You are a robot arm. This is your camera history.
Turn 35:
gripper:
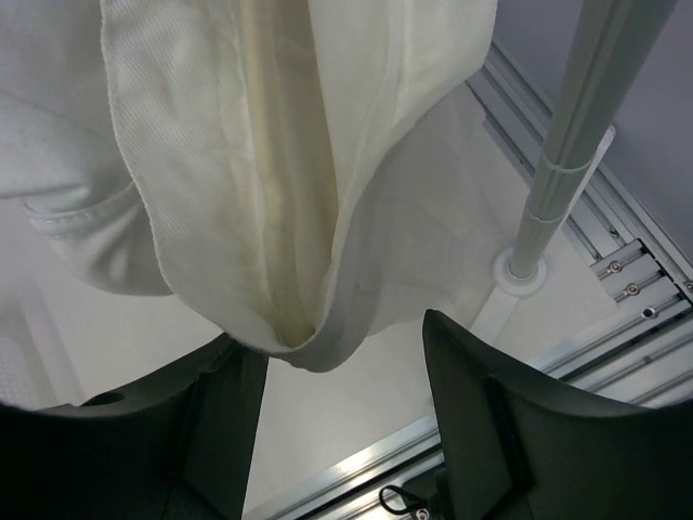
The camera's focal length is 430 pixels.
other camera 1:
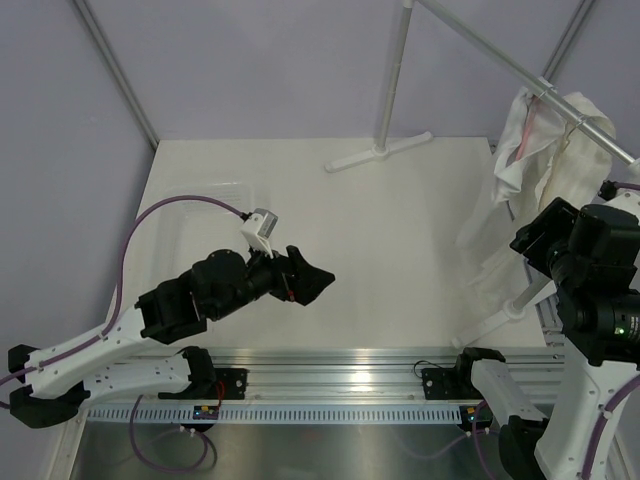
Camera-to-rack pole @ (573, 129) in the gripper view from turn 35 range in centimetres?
Approx. 14.8 cm
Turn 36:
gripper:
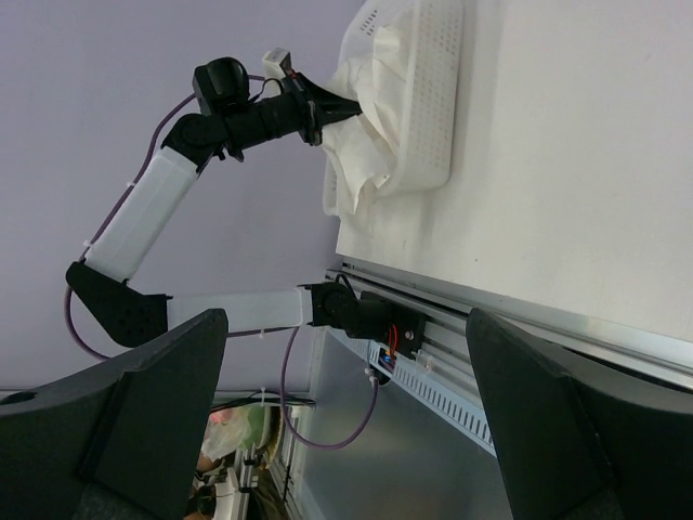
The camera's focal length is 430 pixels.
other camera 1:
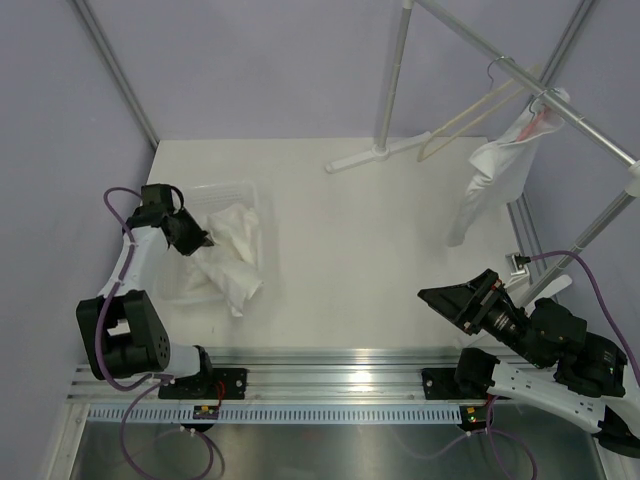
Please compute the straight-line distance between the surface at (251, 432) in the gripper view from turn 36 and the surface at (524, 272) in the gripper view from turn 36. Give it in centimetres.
Approx. 88.2 cm
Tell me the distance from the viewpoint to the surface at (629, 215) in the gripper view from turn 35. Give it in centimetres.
Approx. 47.8 cm
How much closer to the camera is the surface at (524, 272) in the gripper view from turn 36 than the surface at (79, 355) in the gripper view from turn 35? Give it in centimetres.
18.7 cm
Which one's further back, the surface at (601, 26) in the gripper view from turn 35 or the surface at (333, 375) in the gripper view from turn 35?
The surface at (333, 375) in the gripper view from turn 35
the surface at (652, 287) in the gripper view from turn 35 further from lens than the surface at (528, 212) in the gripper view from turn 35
Yes
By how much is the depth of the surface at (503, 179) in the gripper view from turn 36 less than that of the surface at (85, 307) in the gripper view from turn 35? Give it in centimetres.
15.3 cm
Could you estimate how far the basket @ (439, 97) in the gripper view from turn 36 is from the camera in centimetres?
Approx. 57.7 cm
